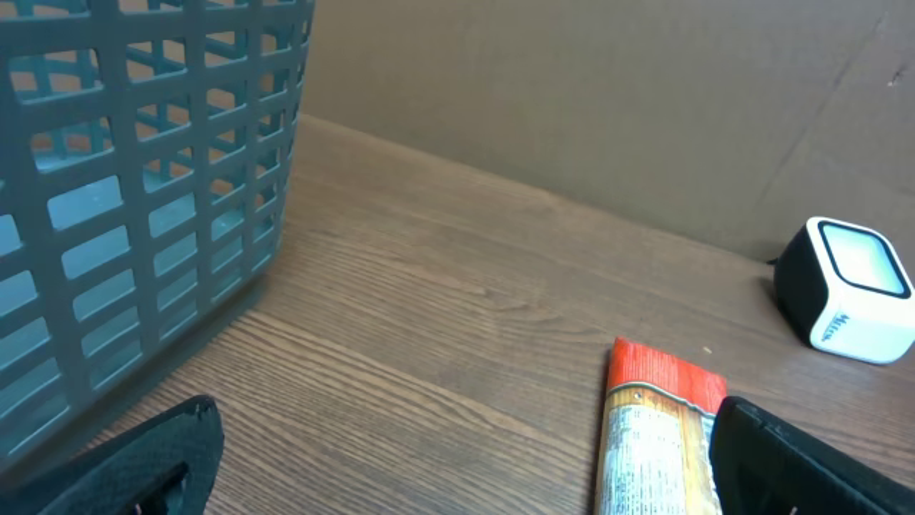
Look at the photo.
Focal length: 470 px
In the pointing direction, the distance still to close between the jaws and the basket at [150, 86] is 11.2 cm.
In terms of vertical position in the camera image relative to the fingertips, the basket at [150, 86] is further up.
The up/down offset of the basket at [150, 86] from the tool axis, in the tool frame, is 5.4 cm up.
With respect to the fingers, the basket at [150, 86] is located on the left.
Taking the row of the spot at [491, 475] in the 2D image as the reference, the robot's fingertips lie above it.
